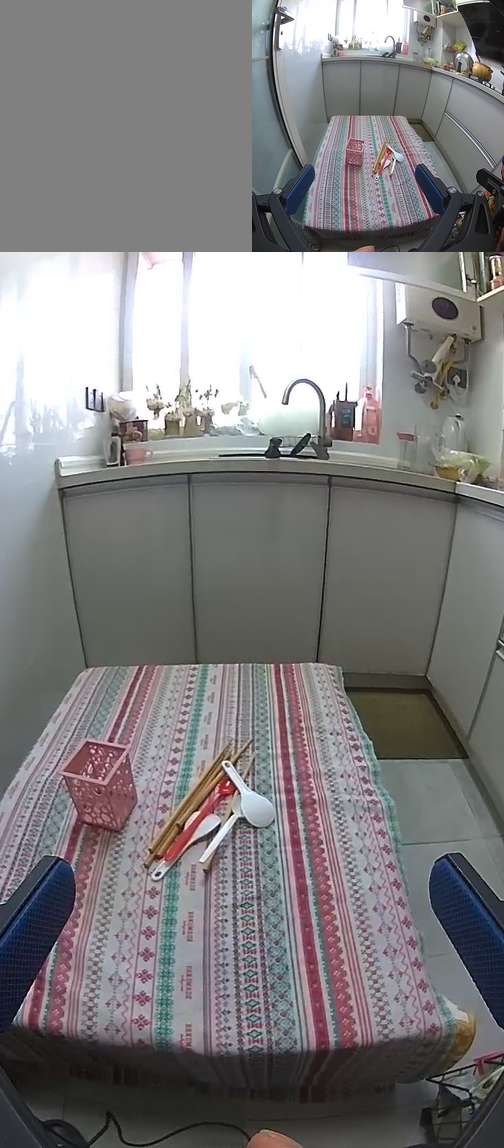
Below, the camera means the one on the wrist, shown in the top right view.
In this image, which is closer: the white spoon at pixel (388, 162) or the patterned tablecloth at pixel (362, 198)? patterned tablecloth
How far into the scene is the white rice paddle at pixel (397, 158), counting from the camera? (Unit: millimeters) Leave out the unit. 585
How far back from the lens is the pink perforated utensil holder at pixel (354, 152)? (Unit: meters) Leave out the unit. 0.474
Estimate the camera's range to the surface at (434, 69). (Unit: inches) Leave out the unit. 43.7
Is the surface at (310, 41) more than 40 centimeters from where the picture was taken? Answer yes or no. yes
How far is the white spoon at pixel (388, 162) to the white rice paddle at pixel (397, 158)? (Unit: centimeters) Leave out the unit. 6.0
